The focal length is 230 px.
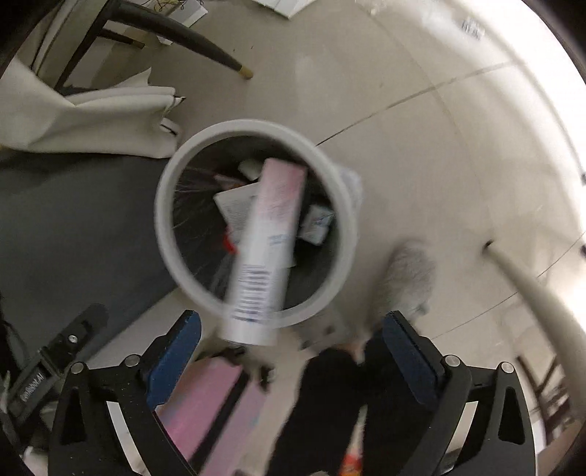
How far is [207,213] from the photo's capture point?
0.332 metres

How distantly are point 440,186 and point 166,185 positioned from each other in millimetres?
492

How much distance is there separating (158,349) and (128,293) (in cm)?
37.5

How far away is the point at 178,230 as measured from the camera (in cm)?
28.3

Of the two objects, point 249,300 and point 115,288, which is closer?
point 249,300

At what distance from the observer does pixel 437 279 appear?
0.457m

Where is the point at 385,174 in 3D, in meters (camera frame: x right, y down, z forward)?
(0.189, -0.149, 0.411)

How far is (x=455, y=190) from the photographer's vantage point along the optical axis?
0.380 metres

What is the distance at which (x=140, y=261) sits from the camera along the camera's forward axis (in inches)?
15.16

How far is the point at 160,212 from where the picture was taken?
25.0 cm

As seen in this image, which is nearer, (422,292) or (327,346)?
(422,292)

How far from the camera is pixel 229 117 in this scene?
1.428 ft

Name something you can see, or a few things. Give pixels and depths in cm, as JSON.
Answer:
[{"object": "round white bin", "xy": [165, 220], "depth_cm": 25.8}]

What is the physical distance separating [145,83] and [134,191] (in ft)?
0.989

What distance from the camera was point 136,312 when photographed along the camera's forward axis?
33.8 centimetres

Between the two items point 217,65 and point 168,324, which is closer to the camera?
point 217,65

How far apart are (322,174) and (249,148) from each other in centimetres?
13.1

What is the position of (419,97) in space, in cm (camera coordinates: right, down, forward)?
(26.3, -31.0, 33.0)
